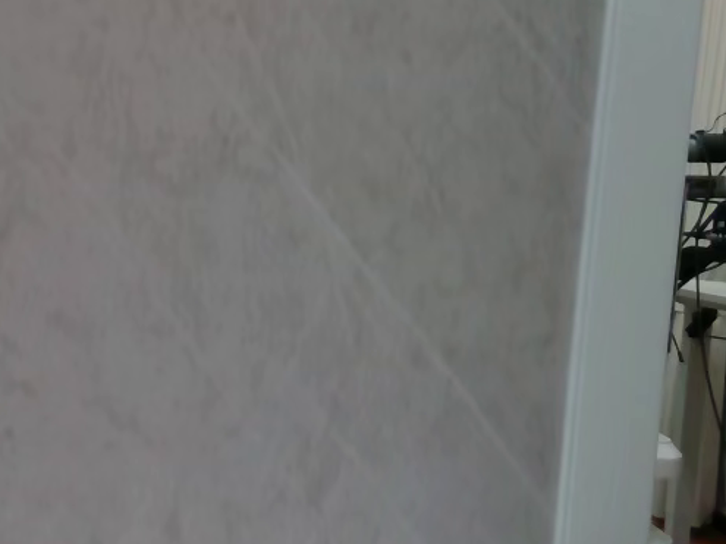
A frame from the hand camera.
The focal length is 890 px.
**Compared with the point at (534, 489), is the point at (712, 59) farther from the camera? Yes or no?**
Yes

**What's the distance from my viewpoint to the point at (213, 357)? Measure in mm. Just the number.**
487

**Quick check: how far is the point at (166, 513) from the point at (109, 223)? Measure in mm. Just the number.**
163

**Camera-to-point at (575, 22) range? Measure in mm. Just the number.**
505

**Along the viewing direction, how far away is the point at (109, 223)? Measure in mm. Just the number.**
467

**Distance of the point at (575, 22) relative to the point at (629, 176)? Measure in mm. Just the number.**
94

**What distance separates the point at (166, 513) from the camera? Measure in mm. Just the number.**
495

